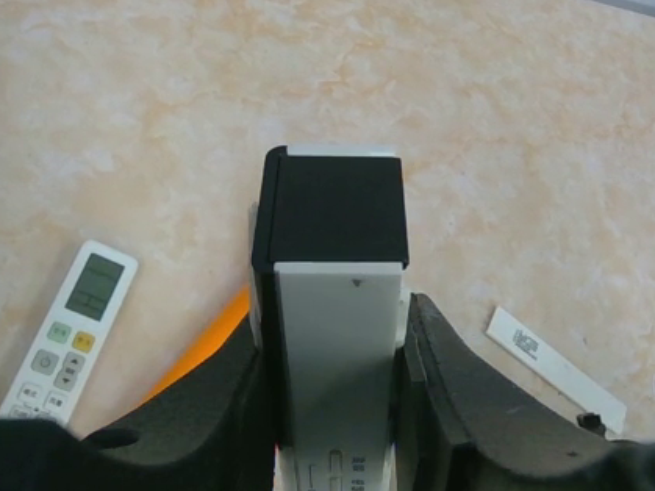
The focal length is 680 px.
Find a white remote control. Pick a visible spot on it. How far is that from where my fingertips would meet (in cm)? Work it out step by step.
Where the fingertips would meet: at (347, 310), depth ≈ 14.9 cm
White remote control: at (47, 385), depth ≈ 36.7 cm
Forward = object depth - fingertip depth = 36.7 - 14.9 = 21.8 cm
Right of the fingertips ≈ -16.4 cm
Down from the fingertips ≈ 7.0 cm
Total distance = sqrt(forward^2 + right^2 + down^2) = sqrt(21.8^2 + (-16.4)^2 + 7.0^2) = 28.2 cm
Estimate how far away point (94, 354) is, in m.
0.384
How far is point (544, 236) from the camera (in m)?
0.614
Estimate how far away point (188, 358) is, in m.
0.401
